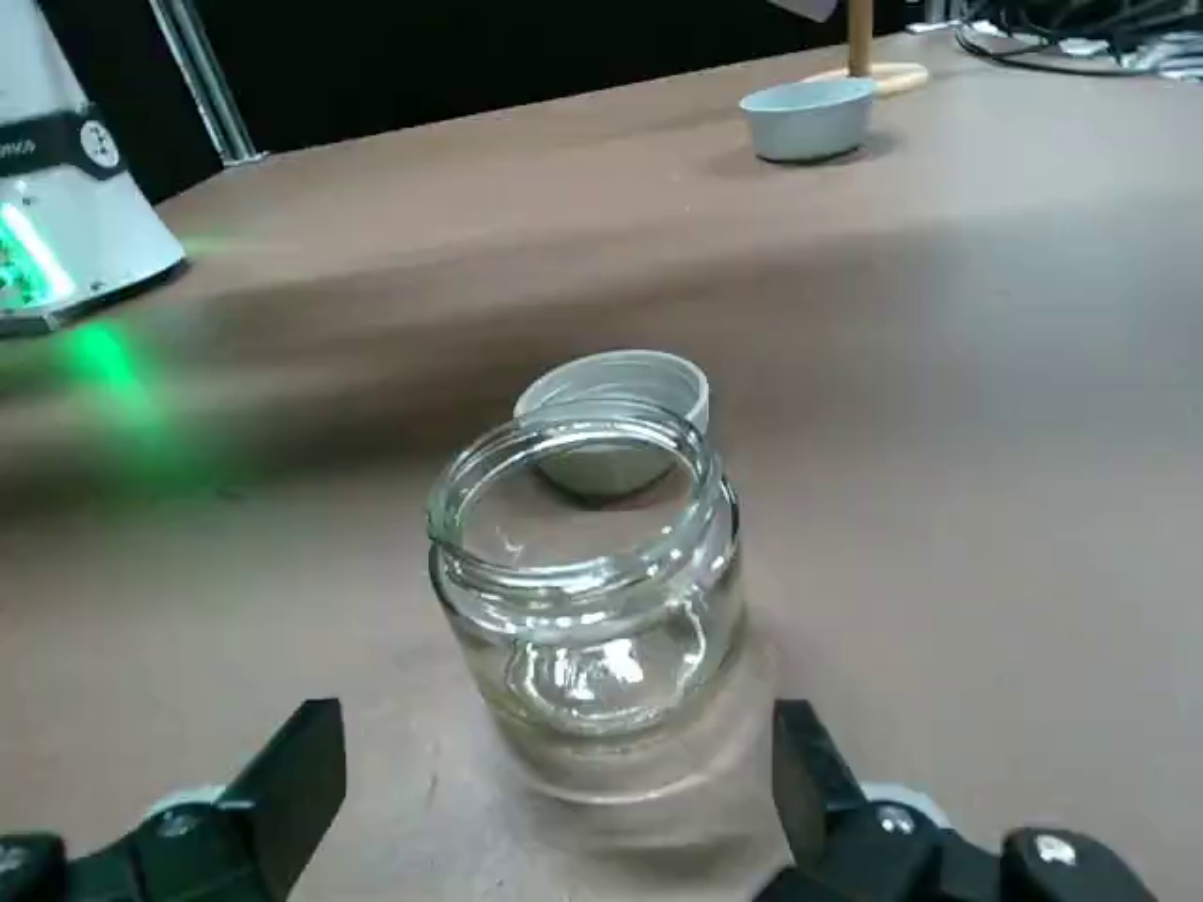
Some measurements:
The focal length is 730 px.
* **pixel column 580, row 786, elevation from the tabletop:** 0.0 cm
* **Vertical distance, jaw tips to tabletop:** 4.7 cm
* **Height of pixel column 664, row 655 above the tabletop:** 1.5 cm
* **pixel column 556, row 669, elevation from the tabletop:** 2.1 cm
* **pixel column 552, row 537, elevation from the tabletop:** 2.1 cm
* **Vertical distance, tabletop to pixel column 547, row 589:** 4.5 cm
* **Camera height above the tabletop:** 17.7 cm
